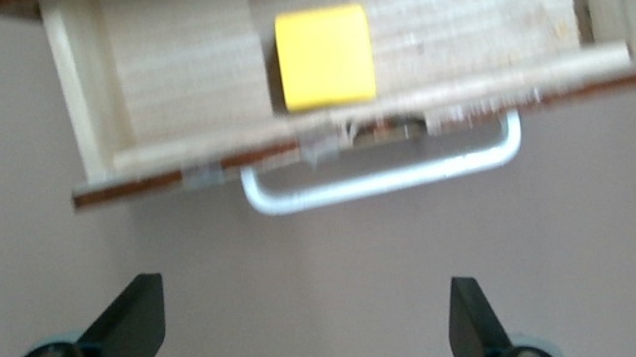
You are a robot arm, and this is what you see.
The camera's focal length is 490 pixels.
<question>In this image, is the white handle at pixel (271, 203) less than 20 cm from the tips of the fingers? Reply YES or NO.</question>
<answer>YES</answer>
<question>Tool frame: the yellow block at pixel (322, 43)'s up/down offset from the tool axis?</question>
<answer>up: 8.4 cm</answer>
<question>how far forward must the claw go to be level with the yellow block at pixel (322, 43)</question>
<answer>~11.3 cm</answer>
